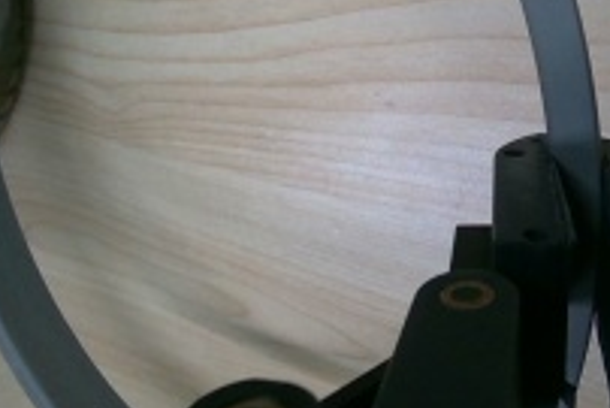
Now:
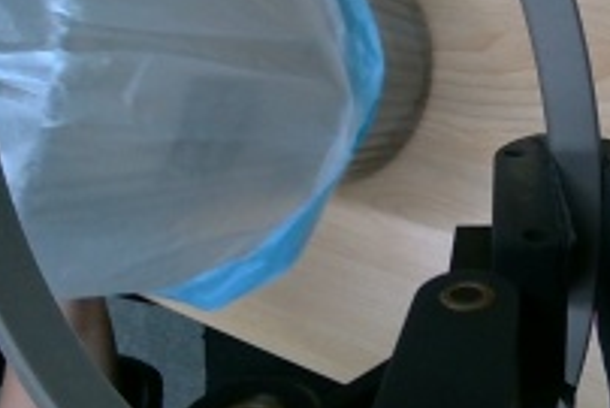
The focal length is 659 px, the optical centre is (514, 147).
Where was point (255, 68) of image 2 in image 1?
out of view
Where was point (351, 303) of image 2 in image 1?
out of view
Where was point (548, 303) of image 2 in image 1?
on the gripper
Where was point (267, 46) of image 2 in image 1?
out of view
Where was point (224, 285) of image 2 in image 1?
out of view
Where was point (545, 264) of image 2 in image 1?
on the gripper
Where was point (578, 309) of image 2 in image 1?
on the gripper
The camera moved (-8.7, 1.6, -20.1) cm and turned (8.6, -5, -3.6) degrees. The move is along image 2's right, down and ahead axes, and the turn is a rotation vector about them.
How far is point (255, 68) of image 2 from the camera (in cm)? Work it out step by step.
Same point in image 1: out of view, so can't triangulate
Depth by eye ≈ 27.7 cm
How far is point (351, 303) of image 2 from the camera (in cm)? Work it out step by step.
Same point in image 1: out of view, so can't triangulate
Depth by eye ≈ 47.8 cm
